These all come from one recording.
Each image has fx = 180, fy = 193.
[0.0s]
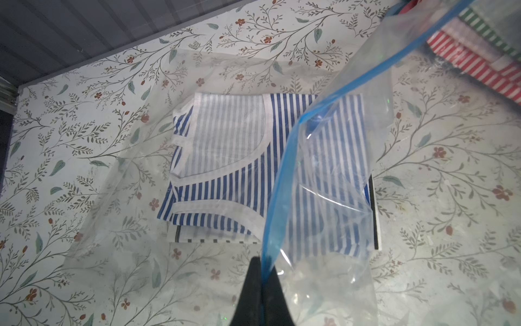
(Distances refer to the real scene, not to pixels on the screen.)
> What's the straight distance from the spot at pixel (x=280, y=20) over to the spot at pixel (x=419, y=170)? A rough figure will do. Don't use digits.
Thirty-four centimetres
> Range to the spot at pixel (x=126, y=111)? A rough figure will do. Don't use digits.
Thirty-four centimetres
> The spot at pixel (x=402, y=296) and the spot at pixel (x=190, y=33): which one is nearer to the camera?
The spot at pixel (x=402, y=296)
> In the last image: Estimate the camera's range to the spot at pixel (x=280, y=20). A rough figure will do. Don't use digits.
Thirty-five centimetres
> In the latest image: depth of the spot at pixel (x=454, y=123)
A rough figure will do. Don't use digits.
Twenty-five centimetres
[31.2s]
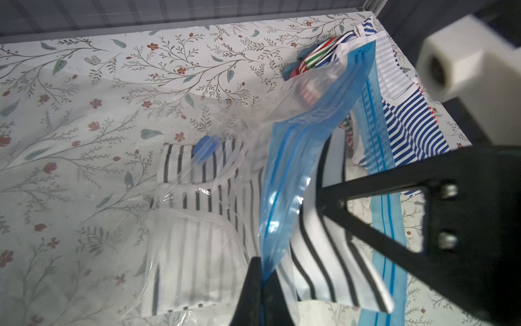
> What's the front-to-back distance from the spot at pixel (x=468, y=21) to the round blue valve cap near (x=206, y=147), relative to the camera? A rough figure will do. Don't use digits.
Twenty-one centimetres
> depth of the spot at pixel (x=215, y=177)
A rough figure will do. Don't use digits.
Twenty-eight centimetres
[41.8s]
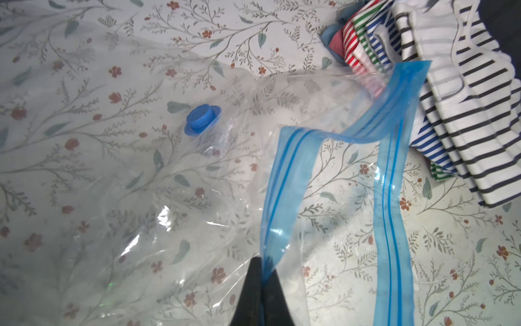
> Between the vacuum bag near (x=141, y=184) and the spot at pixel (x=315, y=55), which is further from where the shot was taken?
The spot at pixel (x=315, y=55)
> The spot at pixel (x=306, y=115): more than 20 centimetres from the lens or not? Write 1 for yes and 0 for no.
1
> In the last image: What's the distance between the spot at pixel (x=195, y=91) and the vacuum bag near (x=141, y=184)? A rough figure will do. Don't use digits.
Fourteen centimetres
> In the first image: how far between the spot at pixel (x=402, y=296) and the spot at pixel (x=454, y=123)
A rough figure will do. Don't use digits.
Twenty-three centimetres
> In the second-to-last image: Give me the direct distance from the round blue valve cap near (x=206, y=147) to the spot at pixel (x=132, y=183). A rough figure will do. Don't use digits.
Eleven centimetres
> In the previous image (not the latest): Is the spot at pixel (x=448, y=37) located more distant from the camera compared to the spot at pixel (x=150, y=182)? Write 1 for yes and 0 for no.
0
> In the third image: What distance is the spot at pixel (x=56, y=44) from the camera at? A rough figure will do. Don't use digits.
Twenty-six centimetres
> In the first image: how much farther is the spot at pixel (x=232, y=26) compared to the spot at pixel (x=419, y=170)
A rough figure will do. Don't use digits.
Twelve centimetres
